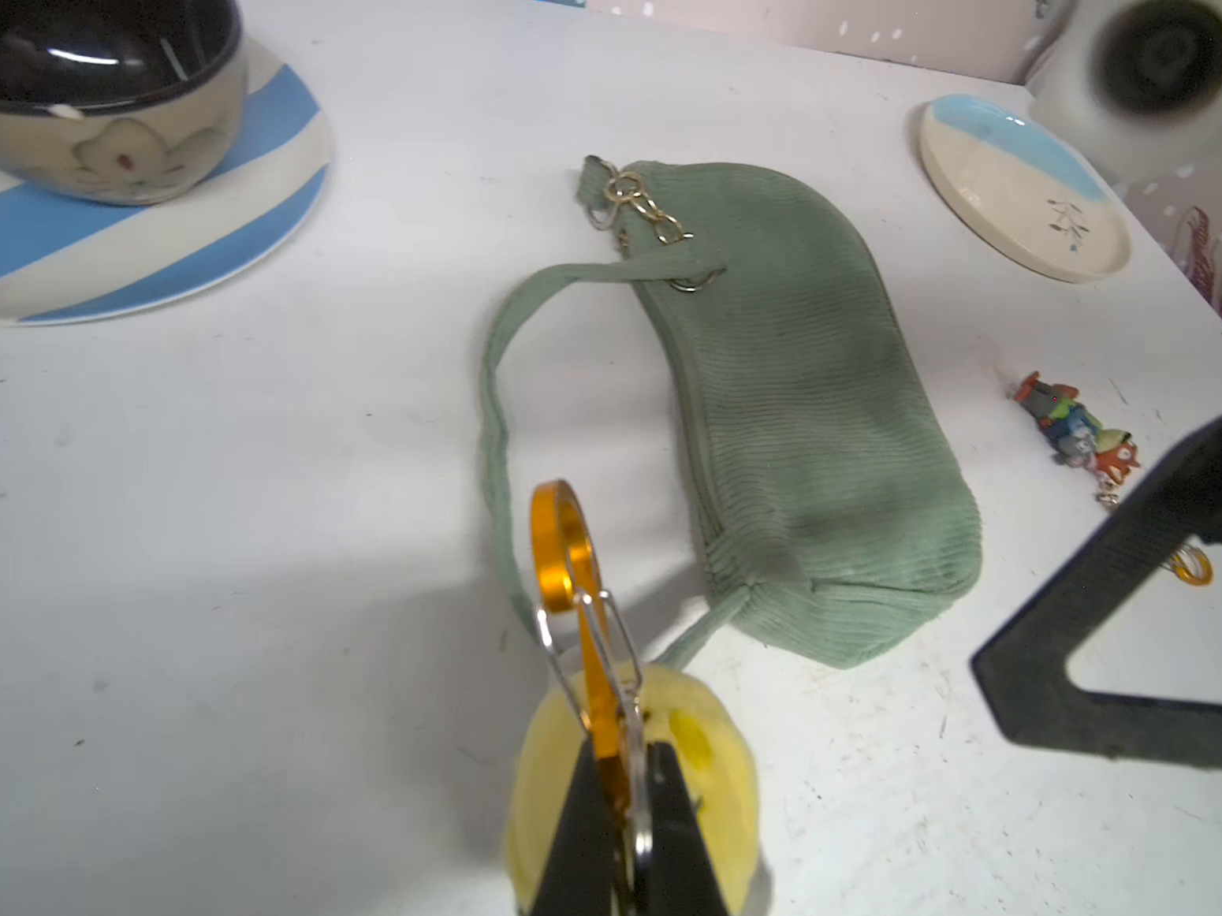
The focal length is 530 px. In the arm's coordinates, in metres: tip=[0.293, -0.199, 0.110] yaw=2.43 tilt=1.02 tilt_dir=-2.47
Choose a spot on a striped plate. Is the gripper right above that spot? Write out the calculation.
Striped plate: at (1, 251)
Going straight down, the gripper lands at: (545, 775)
Offset right in the picture ~ -0.218 m
Offset up in the picture ~ 0.159 m
Picture right, in the arm's axes = (cos(yaw), sin(yaw)) = (cos(2.43), sin(2.43)) = (-0.757, 0.653)
Picture up, in the arm's axes = (-sin(yaw), cos(yaw)) = (-0.653, -0.757)
Move = offset right * picture right + offset up * picture up = -0.218 * (-0.757, 0.653) + 0.159 * (-0.653, -0.757) = (0.061, -0.263) m
New position = tip + move = (0.293, -0.199) + (0.061, -0.263) = (0.354, -0.462) m
Distance to move = sqrt(0.061**2 + (-0.263)**2) = 0.270 m
Lined up (within 0.02 m)? 0.270 >= 0.02, so no
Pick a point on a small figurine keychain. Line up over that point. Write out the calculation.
Small figurine keychain: at (1094, 448)
Going straight down, the gripper lands at: (545, 775)
Offset right in the picture ~ 0.318 m
Offset up in the picture ~ 0.163 m
Picture right, in the arm's axes = (cos(yaw), sin(yaw)) = (cos(2.43), sin(2.43)) = (-0.757, 0.653)
Picture up, in the arm's axes = (-sin(yaw), cos(yaw)) = (-0.653, -0.757)
Move = offset right * picture right + offset up * picture up = 0.318 * (-0.757, 0.653) + 0.163 * (-0.653, -0.757) = (-0.347, 0.084) m
New position = tip + move = (0.293, -0.199) + (-0.347, 0.084) = (-0.054, -0.115) m
Distance to move = sqrt((-0.347)**2 + 0.084**2) = 0.357 m
Lined up before the move (within 0.02 m)? 0.357 >= 0.02, so no
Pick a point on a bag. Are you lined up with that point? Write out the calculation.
Bag: at (837, 520)
Going straight down, the gripper lands at: (545, 775)
Offset right in the picture ~ 0.133 m
Offset up in the picture ~ 0.101 m
Picture right, in the arm's axes = (cos(yaw), sin(yaw)) = (cos(2.43), sin(2.43)) = (-0.757, 0.653)
Picture up, in the arm's axes = (-sin(yaw), cos(yaw)) = (-0.653, -0.757)
Move = offset right * picture right + offset up * picture up = 0.133 * (-0.757, 0.653) + 0.101 * (-0.653, -0.757) = (-0.167, 0.010) m
New position = tip + move = (0.293, -0.199) + (-0.167, 0.010) = (0.126, -0.189) m
Distance to move = sqrt((-0.167)**2 + 0.010**2) = 0.167 m
Lined up (within 0.02 m)? 0.167 >= 0.02, so no
